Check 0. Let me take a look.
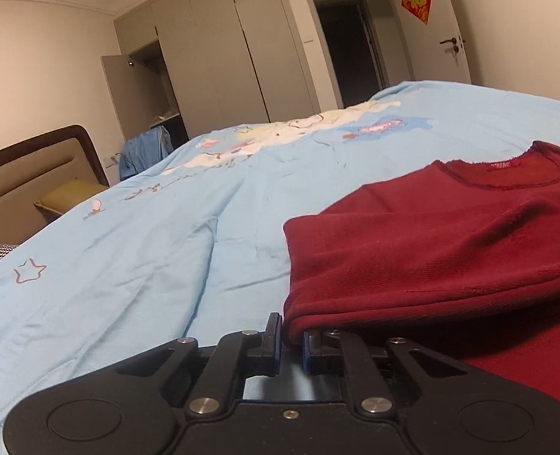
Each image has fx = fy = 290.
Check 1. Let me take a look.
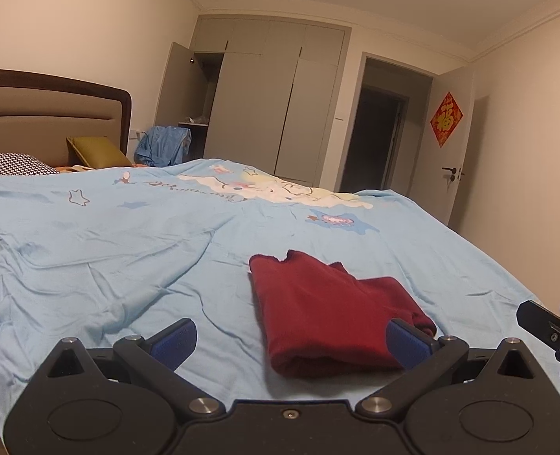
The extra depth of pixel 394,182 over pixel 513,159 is 2.4 m.
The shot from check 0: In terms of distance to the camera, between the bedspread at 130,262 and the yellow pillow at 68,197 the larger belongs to the yellow pillow.
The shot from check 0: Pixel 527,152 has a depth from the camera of 0.3 m.
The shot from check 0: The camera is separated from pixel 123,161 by 2.4 m.
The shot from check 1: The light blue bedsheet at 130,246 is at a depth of 0.5 m.
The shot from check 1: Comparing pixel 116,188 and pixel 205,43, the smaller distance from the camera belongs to pixel 116,188.
